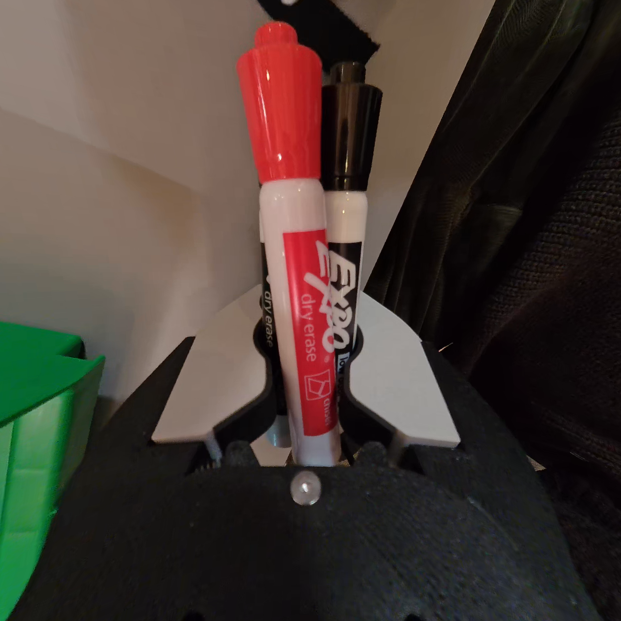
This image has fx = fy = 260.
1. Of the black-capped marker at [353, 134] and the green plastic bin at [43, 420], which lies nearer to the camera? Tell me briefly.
It looks like the black-capped marker is nearer.
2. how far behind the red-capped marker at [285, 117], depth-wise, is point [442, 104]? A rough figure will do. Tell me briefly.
Depth difference is 90 mm.
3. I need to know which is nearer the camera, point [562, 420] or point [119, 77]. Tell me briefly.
Point [119, 77], I think.
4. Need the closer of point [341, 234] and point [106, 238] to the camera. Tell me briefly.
That's point [341, 234].
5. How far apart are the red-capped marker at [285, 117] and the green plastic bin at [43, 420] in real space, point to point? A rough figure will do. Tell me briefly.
I get 124 mm.
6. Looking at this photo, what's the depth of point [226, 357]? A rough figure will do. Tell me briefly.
It's about 86 mm away.
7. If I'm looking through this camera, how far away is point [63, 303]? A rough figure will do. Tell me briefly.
Its depth is about 127 mm.
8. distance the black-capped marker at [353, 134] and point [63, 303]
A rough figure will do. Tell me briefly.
The distance is about 150 mm.
